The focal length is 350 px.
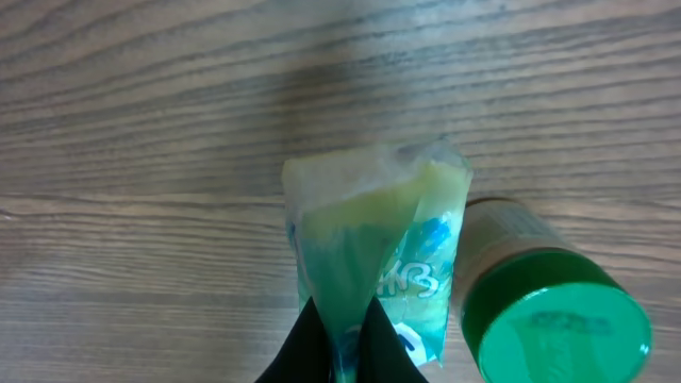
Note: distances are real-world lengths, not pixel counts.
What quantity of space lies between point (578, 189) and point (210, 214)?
0.718 feet

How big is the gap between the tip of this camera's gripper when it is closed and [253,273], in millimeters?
145

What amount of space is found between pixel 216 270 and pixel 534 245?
0.186 meters

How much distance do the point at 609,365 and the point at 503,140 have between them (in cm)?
11.2

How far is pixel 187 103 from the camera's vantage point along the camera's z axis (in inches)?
7.47

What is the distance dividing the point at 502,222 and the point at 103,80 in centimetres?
22.5

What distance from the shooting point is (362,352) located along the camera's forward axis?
0.233ft

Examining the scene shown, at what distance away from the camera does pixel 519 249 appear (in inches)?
5.84

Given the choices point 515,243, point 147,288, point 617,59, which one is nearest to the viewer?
point 515,243

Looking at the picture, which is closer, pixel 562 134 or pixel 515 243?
pixel 515 243

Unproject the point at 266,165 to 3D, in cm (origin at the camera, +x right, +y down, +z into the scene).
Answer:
(-4.4, -1.6, 20.0)

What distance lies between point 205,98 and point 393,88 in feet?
0.334

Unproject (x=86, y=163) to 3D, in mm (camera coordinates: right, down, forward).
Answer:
(-152, -17, 204)

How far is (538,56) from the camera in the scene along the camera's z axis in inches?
6.87

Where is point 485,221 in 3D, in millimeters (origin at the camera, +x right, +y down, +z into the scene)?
(75, 15, 179)

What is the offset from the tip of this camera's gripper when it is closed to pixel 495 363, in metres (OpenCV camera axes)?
(0.062, 0.034, 0.041)

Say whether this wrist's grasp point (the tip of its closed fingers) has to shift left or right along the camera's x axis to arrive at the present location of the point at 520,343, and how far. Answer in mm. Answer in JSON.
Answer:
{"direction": "right", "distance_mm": 70}

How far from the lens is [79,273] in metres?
0.232

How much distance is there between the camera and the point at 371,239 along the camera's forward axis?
8.3 cm

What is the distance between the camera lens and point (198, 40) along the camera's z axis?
0.178 meters

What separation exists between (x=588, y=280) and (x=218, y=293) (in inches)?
8.19

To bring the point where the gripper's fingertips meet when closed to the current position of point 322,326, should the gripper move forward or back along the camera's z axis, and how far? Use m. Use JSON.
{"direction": "back", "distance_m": 0.017}

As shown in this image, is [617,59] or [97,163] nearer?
[617,59]

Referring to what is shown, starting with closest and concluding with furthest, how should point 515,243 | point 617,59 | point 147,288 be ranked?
point 515,243 → point 617,59 → point 147,288

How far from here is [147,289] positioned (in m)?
0.235

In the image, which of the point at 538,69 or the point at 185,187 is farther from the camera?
the point at 185,187

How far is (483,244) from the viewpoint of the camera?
6.40 inches
